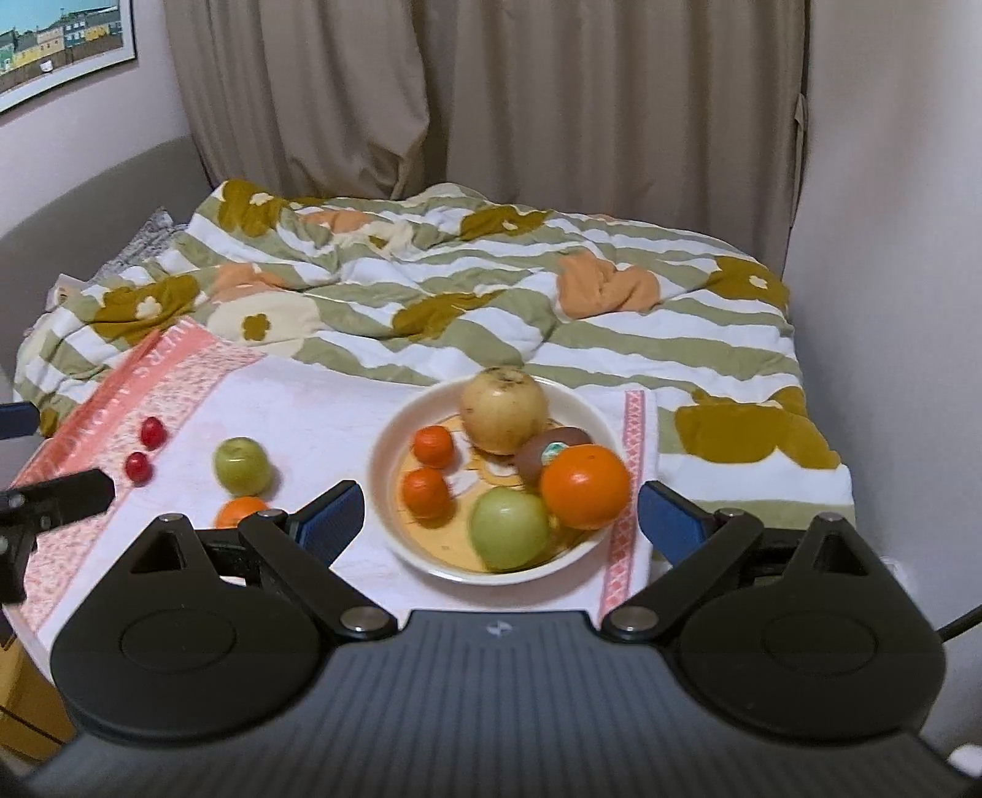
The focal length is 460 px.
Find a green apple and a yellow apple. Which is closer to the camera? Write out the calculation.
Green apple: pixel (509, 527), depth ≈ 27.3 cm
Yellow apple: pixel (504, 411), depth ≈ 34.1 cm
Compare the depths: 27.3 < 34.1
Closer: green apple
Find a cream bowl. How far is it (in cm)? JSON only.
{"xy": [399, 429], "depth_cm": 37.3}
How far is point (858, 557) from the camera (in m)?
0.06
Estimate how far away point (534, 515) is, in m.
0.28
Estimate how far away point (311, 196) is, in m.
1.43
